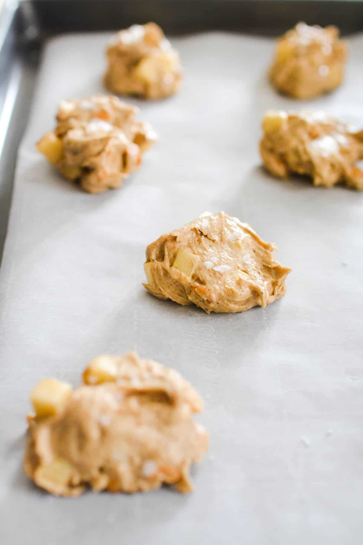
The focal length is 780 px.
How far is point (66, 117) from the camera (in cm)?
32.1
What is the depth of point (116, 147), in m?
0.31
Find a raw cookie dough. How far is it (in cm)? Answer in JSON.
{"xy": [115, 429], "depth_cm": 22.1}
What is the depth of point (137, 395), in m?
0.23
